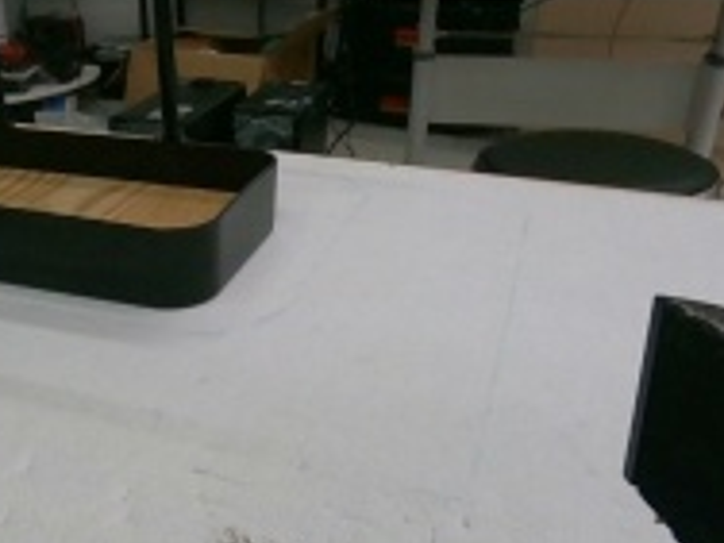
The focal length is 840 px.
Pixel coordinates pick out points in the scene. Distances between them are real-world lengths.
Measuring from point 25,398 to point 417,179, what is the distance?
0.242m

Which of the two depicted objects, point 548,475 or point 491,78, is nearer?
point 548,475

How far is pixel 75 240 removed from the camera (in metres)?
0.276

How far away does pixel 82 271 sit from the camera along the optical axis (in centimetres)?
28.0

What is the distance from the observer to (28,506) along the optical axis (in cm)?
18.4

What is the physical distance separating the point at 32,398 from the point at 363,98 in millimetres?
2621

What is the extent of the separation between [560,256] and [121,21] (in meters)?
3.163

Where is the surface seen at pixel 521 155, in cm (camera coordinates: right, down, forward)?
(21.2, -15.8, 122.9)

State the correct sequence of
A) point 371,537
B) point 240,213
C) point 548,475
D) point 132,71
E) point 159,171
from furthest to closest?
point 132,71
point 159,171
point 240,213
point 548,475
point 371,537

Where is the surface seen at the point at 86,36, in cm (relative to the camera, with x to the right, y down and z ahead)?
(-108.3, -92.9, 320.2)

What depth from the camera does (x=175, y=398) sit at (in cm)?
23.0

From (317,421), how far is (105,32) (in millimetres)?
3284

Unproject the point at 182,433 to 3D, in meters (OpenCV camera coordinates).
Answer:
(-0.047, 0.043, 0.216)

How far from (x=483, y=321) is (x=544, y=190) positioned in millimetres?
142

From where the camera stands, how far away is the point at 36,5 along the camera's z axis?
125.00 inches

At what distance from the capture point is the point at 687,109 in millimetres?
1870

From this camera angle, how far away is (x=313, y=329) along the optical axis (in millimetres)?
272

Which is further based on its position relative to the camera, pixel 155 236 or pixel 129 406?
pixel 155 236

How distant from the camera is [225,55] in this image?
8.083 feet

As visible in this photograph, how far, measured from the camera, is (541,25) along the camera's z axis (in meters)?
2.297

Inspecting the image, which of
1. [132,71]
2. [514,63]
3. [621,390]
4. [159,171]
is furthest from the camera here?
[132,71]

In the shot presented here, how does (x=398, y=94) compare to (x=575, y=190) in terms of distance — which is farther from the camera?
(x=398, y=94)

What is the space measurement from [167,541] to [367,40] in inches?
102.93
